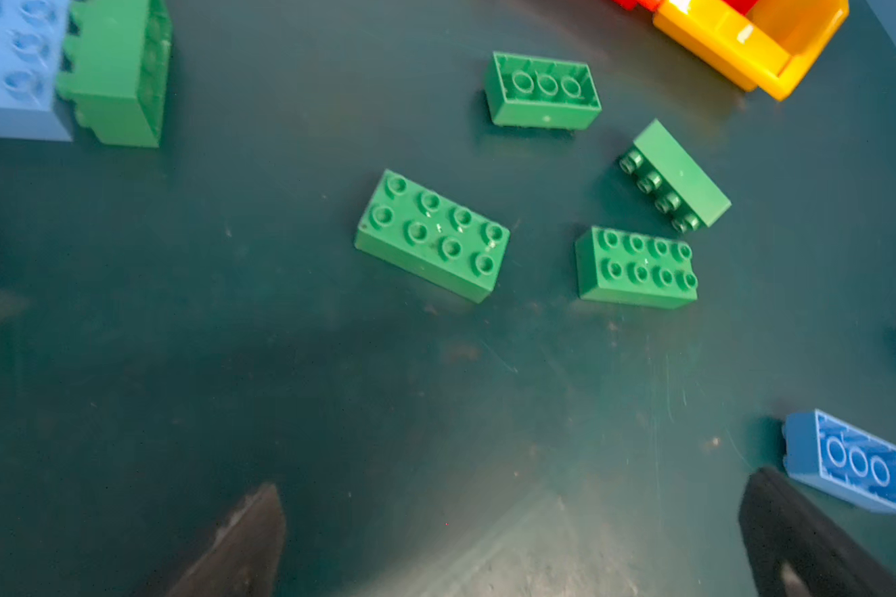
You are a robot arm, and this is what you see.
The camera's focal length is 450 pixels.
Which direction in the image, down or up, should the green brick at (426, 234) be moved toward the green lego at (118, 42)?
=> up
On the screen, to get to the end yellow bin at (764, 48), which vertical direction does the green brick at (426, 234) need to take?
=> up
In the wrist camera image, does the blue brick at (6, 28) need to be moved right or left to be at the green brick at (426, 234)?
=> right
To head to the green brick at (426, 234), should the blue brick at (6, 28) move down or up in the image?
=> down
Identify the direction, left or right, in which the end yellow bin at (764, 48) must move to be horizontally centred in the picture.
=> left
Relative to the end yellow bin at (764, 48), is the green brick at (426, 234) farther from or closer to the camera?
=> closer
